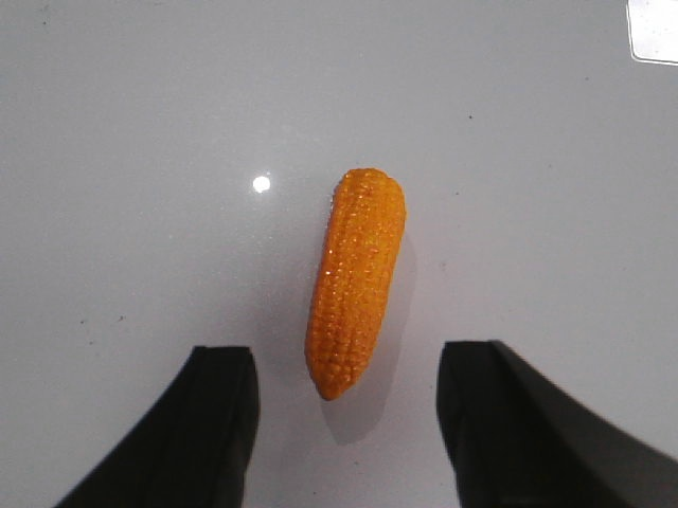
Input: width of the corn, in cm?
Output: Approx. 4.0cm.
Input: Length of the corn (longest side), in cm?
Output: Approx. 13.3cm.
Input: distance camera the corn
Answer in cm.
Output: Approx. 29.1cm.
